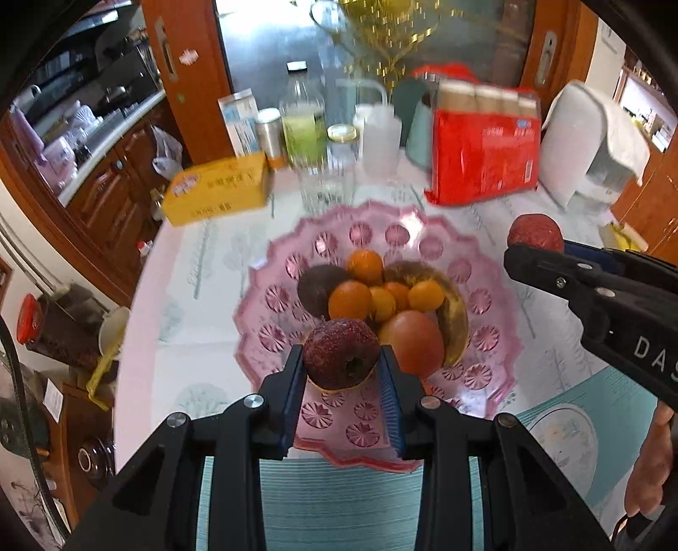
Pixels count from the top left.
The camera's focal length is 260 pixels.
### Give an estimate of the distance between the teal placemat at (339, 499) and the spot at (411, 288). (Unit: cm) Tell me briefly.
Between the teal placemat at (339, 499) and the spot at (411, 288), the distance is 22.9 cm.

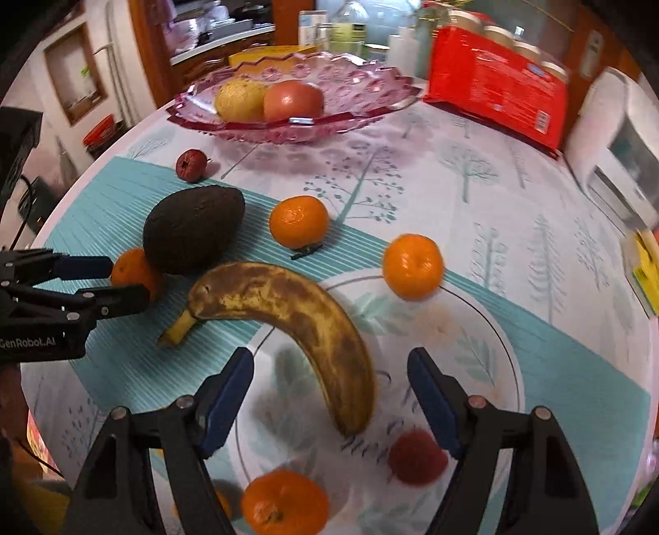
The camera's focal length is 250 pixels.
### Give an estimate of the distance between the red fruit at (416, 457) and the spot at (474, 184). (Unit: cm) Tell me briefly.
Between the red fruit at (416, 457) and the spot at (474, 184), the distance is 25.9 cm.

